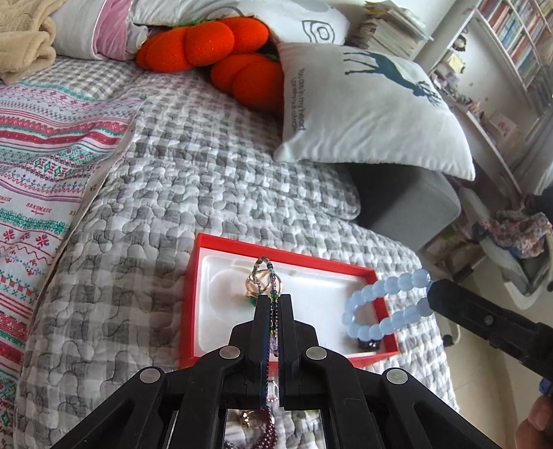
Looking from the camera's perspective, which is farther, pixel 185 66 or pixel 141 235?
pixel 185 66

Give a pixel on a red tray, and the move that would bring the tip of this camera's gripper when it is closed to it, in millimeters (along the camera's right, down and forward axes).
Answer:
[194,287], offset (-53, 0, 22)

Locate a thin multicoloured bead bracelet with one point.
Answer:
(264, 266)

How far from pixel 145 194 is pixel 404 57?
90.8cm

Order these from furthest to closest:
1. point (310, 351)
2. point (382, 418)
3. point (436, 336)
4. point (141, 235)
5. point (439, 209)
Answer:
point (439, 209) → point (436, 336) → point (141, 235) → point (310, 351) → point (382, 418)

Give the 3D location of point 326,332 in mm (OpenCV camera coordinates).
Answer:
(42, 86, 204)

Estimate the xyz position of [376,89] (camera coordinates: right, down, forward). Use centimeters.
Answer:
(18.0, -26.1, 38.7)

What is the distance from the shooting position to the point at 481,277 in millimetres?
1089

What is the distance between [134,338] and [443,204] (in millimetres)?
523

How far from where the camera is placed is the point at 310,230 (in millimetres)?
337

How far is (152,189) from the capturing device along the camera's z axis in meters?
0.257

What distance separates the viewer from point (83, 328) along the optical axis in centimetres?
14.2

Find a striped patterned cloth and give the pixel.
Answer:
[41,180]

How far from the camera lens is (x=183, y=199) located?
0.268 m

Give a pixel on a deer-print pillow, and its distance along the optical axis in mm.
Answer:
(373,111), 381 mm

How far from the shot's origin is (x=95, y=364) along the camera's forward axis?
0.424 feet

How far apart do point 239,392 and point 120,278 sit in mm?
169

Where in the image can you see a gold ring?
(256, 285)

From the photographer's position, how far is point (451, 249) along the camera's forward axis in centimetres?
118.6

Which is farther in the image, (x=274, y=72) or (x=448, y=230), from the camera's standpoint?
(x=448, y=230)

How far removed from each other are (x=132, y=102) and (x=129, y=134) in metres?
0.101

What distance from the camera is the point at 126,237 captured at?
0.207 metres
